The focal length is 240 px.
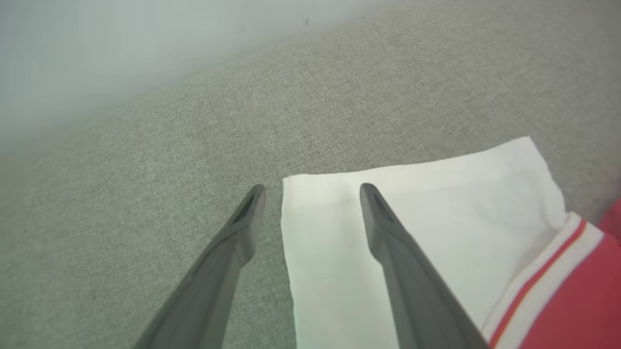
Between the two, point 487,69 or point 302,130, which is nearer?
point 302,130

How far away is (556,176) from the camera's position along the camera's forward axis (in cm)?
14.7

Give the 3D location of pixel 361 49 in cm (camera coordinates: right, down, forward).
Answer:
(4.1, -11.3, 19.2)

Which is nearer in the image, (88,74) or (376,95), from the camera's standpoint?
(376,95)

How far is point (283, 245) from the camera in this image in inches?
4.98

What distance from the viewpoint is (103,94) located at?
26.9 centimetres

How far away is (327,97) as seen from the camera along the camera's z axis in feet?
0.55

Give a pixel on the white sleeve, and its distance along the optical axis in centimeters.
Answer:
(436, 194), 13.9 centimeters

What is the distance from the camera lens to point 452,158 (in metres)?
0.15

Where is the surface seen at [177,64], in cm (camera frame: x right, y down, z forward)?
(-16.9, -15.3, 28.8)

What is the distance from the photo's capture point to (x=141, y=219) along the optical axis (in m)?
0.13

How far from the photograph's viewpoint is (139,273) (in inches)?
4.68

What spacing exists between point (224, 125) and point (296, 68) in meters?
0.07

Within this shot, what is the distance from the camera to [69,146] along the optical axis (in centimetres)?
15.4

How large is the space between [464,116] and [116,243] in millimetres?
233

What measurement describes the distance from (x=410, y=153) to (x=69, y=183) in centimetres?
21.7

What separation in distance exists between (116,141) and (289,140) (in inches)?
4.66

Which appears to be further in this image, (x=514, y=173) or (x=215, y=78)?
(x=215, y=78)
